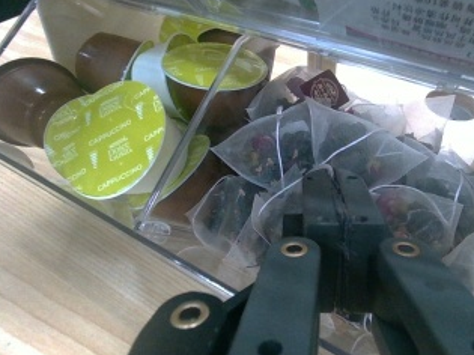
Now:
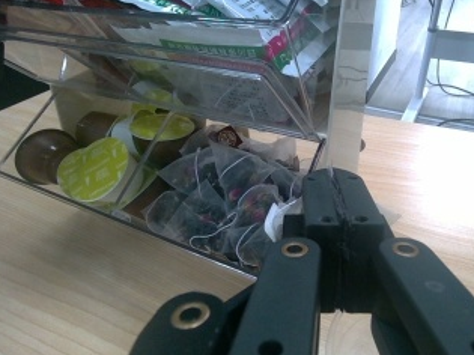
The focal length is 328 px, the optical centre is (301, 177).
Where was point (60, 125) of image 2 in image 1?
[51, 53]
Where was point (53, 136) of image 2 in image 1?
[39, 70]
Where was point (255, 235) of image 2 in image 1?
hidden
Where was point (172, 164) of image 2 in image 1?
[235, 134]
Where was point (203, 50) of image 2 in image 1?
out of view
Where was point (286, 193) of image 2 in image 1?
[444, 203]
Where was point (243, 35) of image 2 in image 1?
out of view
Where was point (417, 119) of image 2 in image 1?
hidden
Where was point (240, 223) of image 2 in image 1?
hidden
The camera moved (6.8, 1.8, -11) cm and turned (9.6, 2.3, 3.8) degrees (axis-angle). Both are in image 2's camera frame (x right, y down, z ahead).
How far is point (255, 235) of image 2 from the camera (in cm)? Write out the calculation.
Match in image 1: hidden, so can't triangulate
Depth ~ 22.3 cm
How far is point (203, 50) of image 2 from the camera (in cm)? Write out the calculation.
Match in image 1: out of view, so can't triangulate
Depth ~ 16.1 cm
